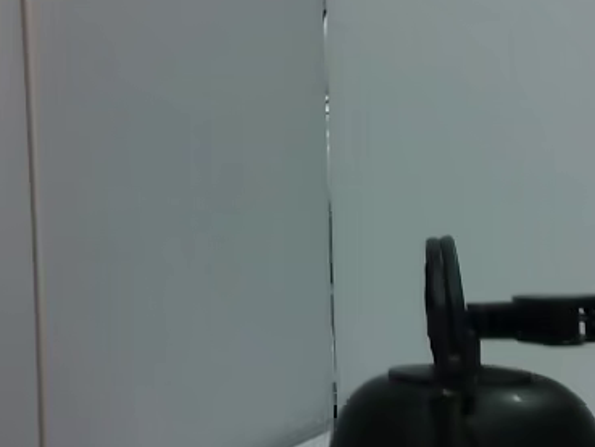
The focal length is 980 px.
How far back from the lens is point column 524, row 200? Answer in a sentence.
=> The range from the camera to point column 524, row 200 is 0.865 m.
From this vantage point, how far off is point column 29, row 144? Answer in a sentence.
=> Along the camera's viewing axis, point column 29, row 144 is 0.606 m out.
Which is at a greater distance from the camera, point column 26, row 354 or point column 421, row 125? Answer in a sentence.
=> Of point column 26, row 354 and point column 421, row 125, the more distant from the viewpoint is point column 421, row 125.
Point column 173, row 10 and point column 308, row 186: distance? Answer in a sentence.
=> The Euclidean distance from point column 173, row 10 to point column 308, row 186 measures 0.241 m.
If I'm looking through this camera, how far away is point column 308, row 186? Answer in a sentence.
=> The estimated depth of point column 308, row 186 from the camera is 0.915 m.
distance from point column 29, row 144 to point column 26, row 354? Answer in a sentence.
=> The Euclidean distance from point column 29, row 144 to point column 26, row 354 measures 0.130 m.
From where this photo was taken, how far away is point column 173, row 10? Answer in a sentence.
=> From where the picture was taken, point column 173, row 10 is about 0.736 m away.
